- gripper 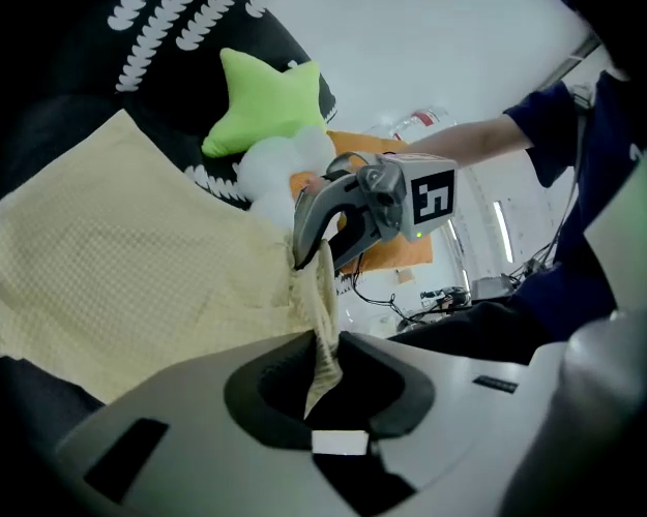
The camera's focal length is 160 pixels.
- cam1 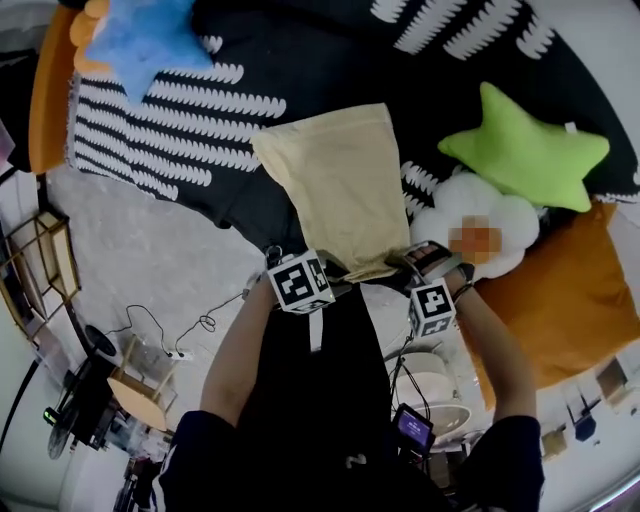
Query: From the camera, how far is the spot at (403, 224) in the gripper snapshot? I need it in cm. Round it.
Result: About 17 cm.
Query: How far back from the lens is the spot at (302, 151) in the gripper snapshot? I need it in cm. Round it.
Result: About 29 cm.
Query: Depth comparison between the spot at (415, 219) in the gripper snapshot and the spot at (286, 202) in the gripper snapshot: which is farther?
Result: The spot at (286, 202) in the gripper snapshot.
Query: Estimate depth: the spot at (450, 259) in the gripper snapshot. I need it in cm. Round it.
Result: About 345 cm.
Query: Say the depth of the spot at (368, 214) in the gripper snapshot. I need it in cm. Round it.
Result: About 17 cm.
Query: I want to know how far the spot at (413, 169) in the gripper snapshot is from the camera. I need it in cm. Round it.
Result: About 12 cm.
